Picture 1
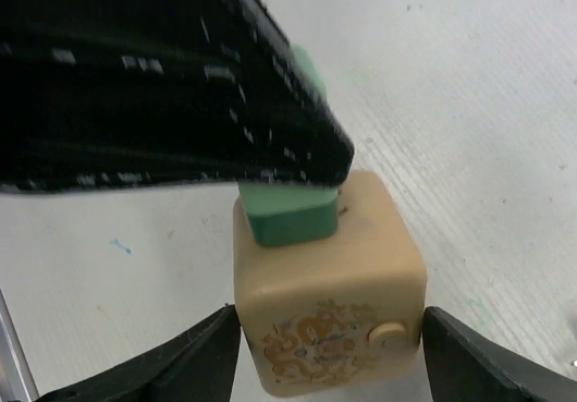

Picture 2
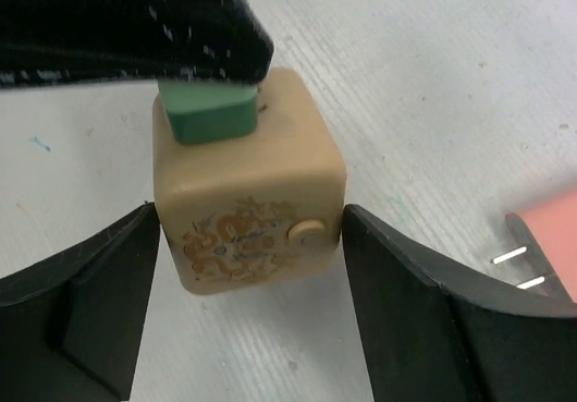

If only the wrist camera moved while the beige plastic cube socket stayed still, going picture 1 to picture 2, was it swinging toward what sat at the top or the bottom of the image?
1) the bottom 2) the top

1

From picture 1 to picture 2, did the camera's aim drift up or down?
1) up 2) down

2

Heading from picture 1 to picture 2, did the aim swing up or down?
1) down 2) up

1

